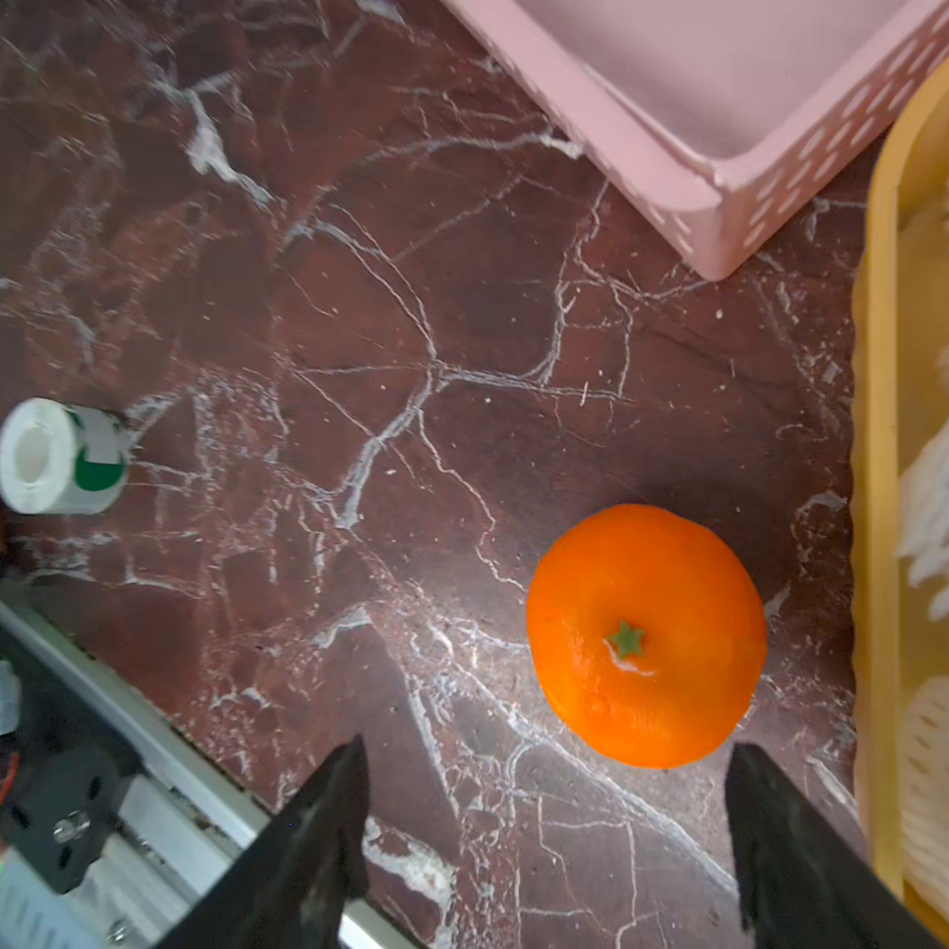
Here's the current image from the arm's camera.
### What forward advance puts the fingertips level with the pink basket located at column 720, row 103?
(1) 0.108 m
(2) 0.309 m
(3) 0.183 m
3

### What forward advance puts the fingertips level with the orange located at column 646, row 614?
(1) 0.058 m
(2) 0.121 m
1

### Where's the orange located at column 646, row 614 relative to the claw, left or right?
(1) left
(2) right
2

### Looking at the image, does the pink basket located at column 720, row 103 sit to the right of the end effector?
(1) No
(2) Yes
2

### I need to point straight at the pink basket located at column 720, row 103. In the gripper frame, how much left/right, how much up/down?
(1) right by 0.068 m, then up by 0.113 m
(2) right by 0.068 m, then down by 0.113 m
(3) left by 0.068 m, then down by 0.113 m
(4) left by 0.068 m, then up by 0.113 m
1

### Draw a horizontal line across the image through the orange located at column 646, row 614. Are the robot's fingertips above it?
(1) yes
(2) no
2

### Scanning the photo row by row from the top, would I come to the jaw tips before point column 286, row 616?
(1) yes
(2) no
2

